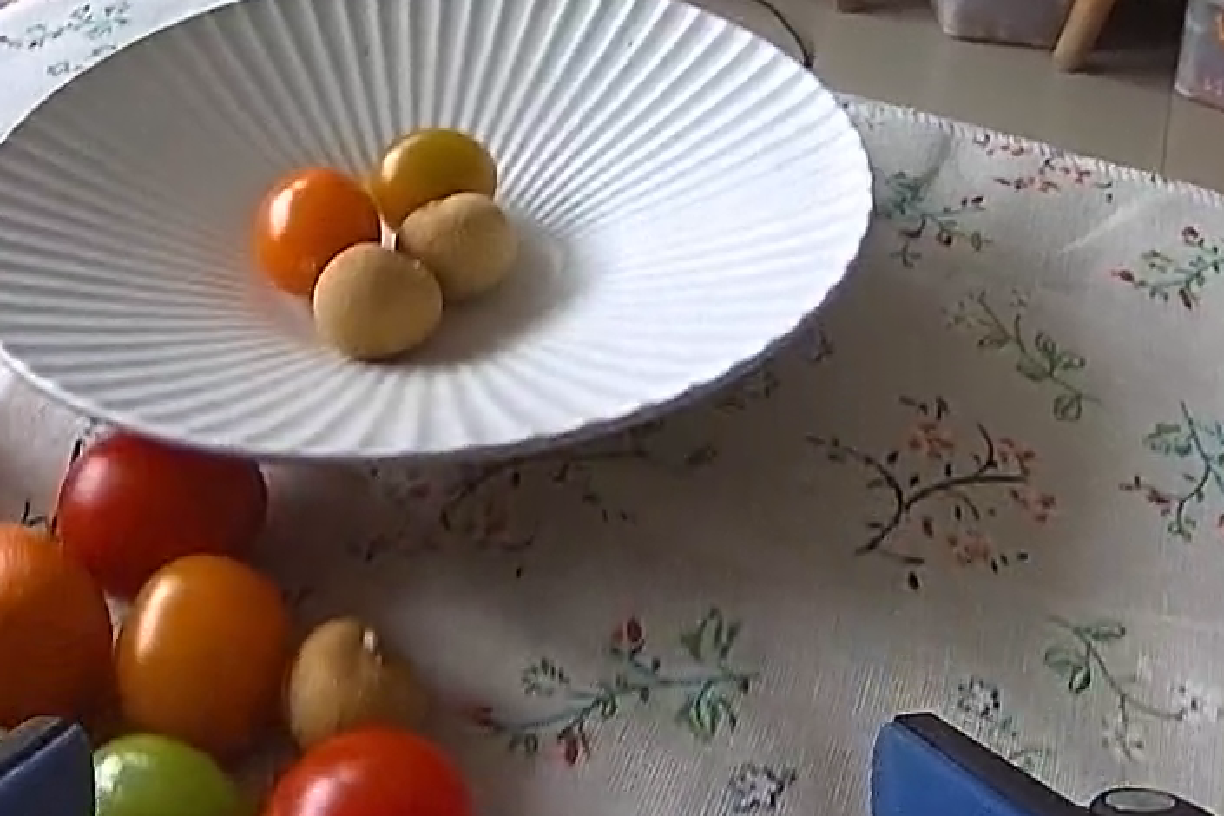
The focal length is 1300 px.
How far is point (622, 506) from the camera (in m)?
0.256
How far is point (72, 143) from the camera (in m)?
0.308
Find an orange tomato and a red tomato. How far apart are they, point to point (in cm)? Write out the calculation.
Orange tomato: at (209, 625), depth ≈ 20.9 cm
Red tomato: at (141, 507), depth ≈ 22.6 cm
Difference across the image ≈ 2.4 cm
Depth difference = 22.6 - 20.9 = 1.7 cm
Straight-line distance = √(difference across the image² + depth difference²) = √(2.4² + 1.7²) = 2.9 cm
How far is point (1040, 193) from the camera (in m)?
0.330
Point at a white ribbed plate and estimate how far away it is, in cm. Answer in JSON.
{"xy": [681, 177], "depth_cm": 30.6}
